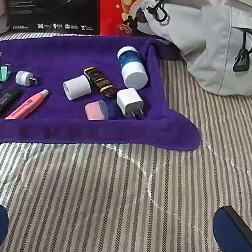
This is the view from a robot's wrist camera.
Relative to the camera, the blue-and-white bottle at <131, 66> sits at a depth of 34.5 centimeters.
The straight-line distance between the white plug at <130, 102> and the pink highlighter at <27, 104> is 14.4 centimeters.
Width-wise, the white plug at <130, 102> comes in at 3.1 centimeters.
